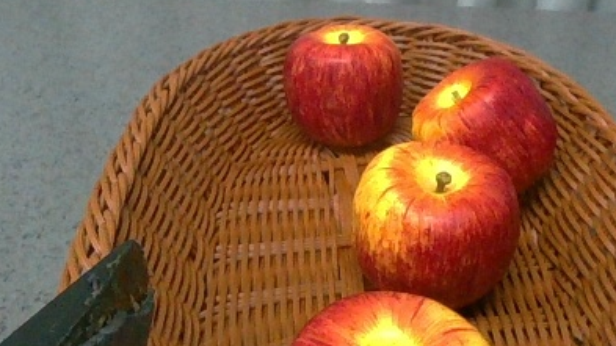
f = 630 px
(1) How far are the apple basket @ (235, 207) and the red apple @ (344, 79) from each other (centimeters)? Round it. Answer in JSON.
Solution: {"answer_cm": 9}
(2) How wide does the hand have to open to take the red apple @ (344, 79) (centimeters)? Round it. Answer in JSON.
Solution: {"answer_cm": 7}
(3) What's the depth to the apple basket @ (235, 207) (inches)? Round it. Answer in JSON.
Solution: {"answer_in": 13}
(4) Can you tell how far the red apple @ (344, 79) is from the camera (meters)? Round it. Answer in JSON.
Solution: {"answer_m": 0.34}
